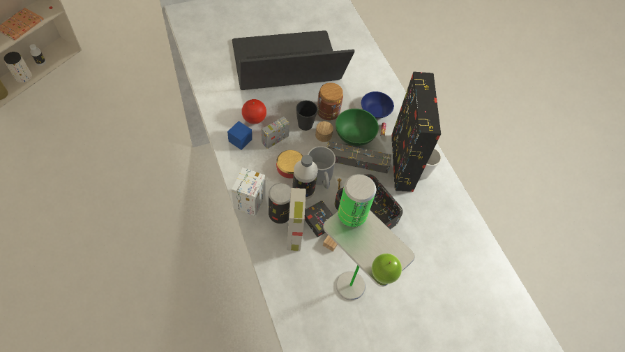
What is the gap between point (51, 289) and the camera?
7.200 feet

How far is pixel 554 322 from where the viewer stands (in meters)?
2.28

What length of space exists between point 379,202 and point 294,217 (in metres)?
0.35

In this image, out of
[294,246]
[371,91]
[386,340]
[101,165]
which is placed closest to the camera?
[386,340]

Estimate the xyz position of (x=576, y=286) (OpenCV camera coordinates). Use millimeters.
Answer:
(1234, 517, 2379)

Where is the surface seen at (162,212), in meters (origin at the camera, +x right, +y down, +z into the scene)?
(-0.712, 0.174, 2.424)

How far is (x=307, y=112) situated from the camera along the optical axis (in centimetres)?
161.5

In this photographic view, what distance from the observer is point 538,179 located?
8.795 ft

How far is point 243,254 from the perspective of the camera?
7.685 feet

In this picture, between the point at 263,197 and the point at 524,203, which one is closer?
the point at 263,197

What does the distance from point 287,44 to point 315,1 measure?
26.7cm

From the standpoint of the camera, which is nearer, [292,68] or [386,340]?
[386,340]

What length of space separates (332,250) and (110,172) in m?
1.55

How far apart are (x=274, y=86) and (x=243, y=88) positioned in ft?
0.34

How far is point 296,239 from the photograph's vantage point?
1.33 meters

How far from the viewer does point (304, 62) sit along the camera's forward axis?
1.54m

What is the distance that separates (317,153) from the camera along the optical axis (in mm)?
1509
